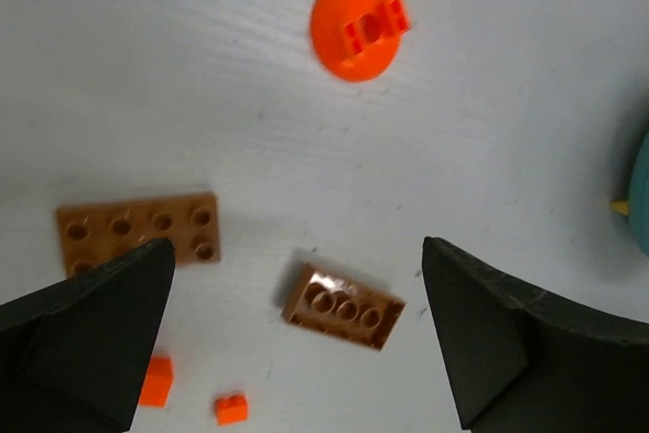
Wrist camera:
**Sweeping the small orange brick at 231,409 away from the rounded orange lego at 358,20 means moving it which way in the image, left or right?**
left

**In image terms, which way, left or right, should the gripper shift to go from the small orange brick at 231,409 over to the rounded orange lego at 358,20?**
right

